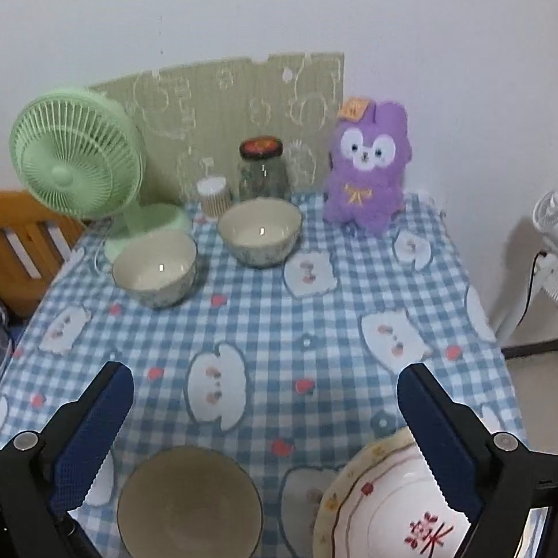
[request] Does the jar at (262, 173) measure less than 11 cm from side to side? Yes or no?
[reply] Yes.
[request] Determine whether the green fan or the beige dish at (188, 512) is closer to the camera. Tell me briefly.
[reply] The beige dish, I think.
[request] Kindly provide the distance between the purple plush rabbit at (371, 150) and the jar at (262, 173). [cm] Tell me briefly.
[reply] roughly 17.9 cm
[request] Compute the depth of the jar at (262, 173) in camera coordinates. [cm] Tell me briefly.
[reply] Roughly 55.7 cm.
